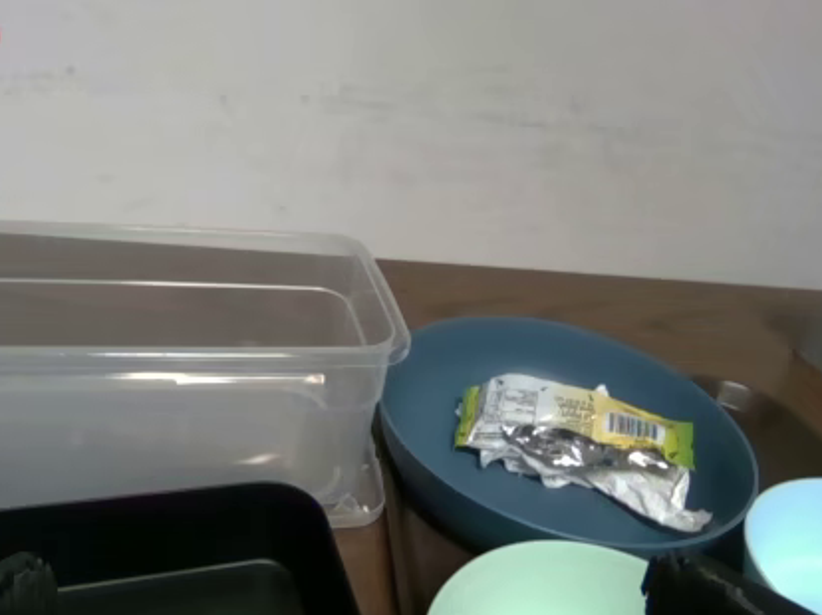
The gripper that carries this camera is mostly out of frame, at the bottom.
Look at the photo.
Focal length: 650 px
<question>Give me the side offset to the mint-green bowl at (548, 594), measured from the fingertips.</question>
<answer>Close to 3.3 inches to the right.</answer>
<question>depth of the mint-green bowl</question>
<answer>It's about 10.4 inches away.</answer>
